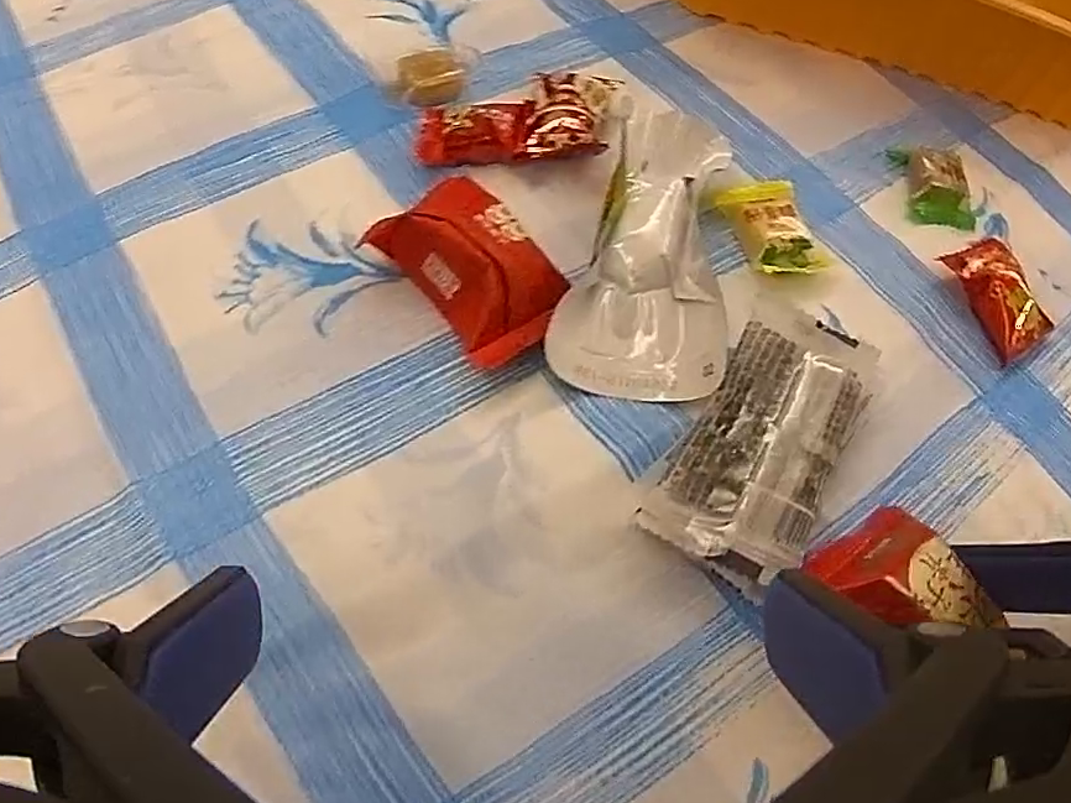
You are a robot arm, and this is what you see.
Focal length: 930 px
(1) Would a gripper entering from the right border of the photo reach the red candy at (987, 267) sooner than one entering from the left border?
Solution: yes
(2) If the red packet at (459, 245) and the red candy at (987, 267) were swept rightward together in the camera's view, which of the red candy at (987, 267) or the red packet at (459, 245) would be at the back, liable to be bumped from behind?
Solution: the red packet
